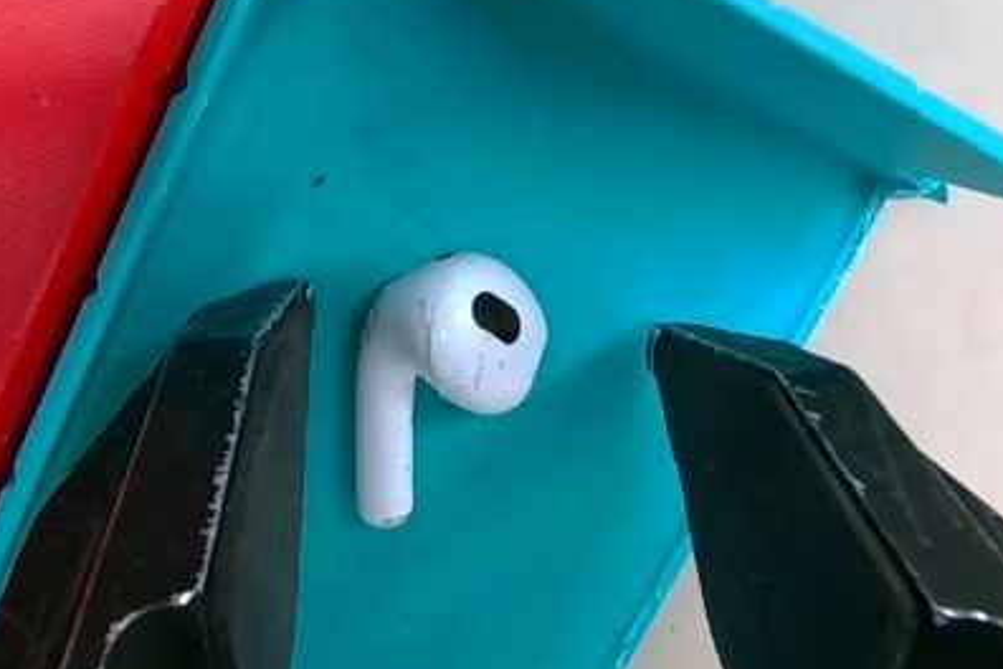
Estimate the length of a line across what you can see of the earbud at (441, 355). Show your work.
Actual span ≈ 2.2 cm
Endpoints: (357, 440), (518, 279)
Apparent span = √((518 − 357)² + (440 − 279)²) = 228 px
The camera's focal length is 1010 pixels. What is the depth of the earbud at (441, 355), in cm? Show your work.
Distance = focal length × actual span ÷ apparent span = 1010 × 2.2 ÷ 228 = 9.7 cm
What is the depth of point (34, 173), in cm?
9.3
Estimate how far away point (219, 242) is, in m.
0.099
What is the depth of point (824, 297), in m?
0.110
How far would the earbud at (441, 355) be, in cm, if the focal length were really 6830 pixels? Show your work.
Distance = focal length × actual span ÷ apparent span = 6830 × 2.2 ÷ 228 = 65.9 cm
